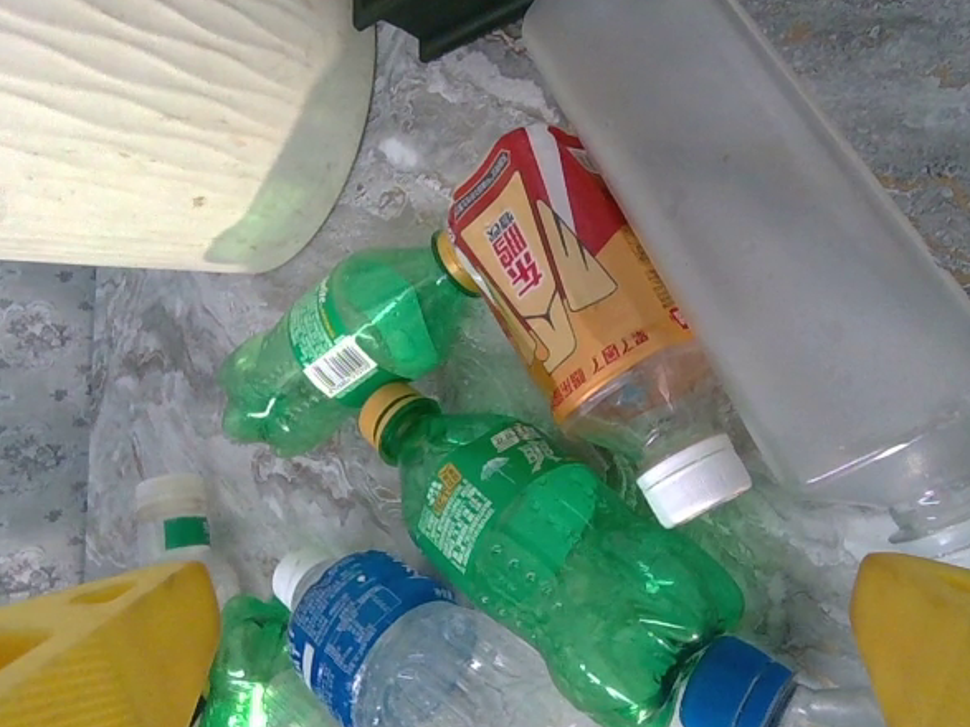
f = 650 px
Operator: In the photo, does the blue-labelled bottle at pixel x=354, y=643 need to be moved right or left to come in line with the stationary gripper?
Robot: Right.
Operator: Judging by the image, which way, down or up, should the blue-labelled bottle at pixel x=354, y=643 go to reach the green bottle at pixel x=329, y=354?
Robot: Up.
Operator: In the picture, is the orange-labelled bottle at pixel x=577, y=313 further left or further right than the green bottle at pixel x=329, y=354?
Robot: Right.
